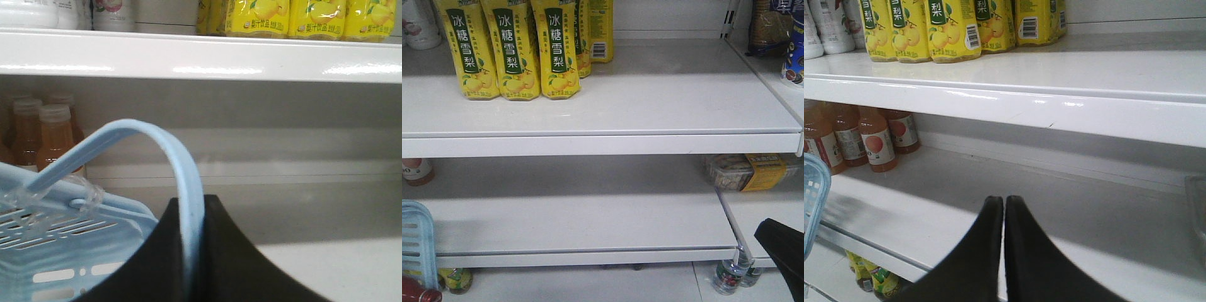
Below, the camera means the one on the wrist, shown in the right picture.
Query: State how much farther from the camera the surface at (912, 155) is than the surface at (1119, 132). Measure in inches.
Result: 24.0
Query: Say the depth of the white metal shelf at (1080, 220). Measure in inches.
Result: 21.5
Query: Depth comparison between the surface at (962, 274) and the surface at (1155, 118): which is farther?
Result: surface at (1155, 118)
Query: Depth-wise, which is further back, the surface at (1119, 121) or the surface at (962, 136)?
Result: surface at (962, 136)
Query: is the camera less than 10 in away from the surface at (1181, 35)
Reply YES or NO.
Result: NO.
Query: Not the pixel distance, the real one: how far is the white metal shelf at (1080, 220) from the surface at (962, 274)? Measure in inches.
Result: 20.2
Query: distance from the surface at (962, 136) to the surface at (912, 155)? Measure in inches.
Result: 6.2
